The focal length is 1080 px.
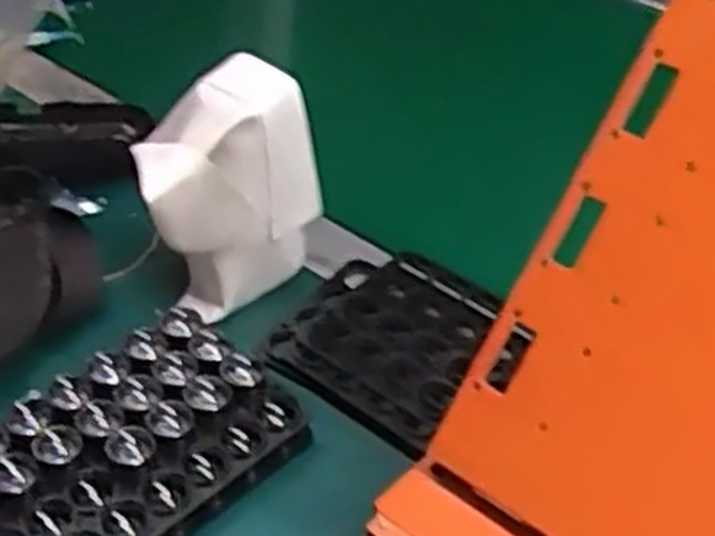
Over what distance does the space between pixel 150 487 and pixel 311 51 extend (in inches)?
25.95

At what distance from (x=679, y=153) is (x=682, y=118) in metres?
0.014

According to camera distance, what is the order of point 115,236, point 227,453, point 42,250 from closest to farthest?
point 227,453, point 42,250, point 115,236

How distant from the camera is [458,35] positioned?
1032 millimetres

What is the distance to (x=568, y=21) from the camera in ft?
3.347

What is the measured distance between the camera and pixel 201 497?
0.480 meters

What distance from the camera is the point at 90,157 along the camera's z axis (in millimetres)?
703

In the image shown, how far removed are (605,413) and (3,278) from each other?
0.326m

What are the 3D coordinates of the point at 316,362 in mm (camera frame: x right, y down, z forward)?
(-22, 50, 572)

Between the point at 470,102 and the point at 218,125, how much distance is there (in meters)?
0.571

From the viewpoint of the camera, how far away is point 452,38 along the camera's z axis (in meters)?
1.036

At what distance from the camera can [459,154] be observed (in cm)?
111.8

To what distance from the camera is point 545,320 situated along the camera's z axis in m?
0.457

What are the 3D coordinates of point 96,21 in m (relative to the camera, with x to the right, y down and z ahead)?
(-0.222, -0.210, 0.917)

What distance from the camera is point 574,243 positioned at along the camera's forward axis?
0.461m

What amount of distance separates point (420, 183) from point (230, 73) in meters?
0.593

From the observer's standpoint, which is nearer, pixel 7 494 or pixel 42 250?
pixel 7 494

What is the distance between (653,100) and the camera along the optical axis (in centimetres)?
45.4

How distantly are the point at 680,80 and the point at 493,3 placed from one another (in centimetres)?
59.7

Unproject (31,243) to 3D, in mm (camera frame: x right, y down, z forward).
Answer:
(-181, -14, 590)

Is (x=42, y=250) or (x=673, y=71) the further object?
(x=42, y=250)

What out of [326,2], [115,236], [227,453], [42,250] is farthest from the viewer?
[326,2]

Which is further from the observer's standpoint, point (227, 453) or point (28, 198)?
point (28, 198)
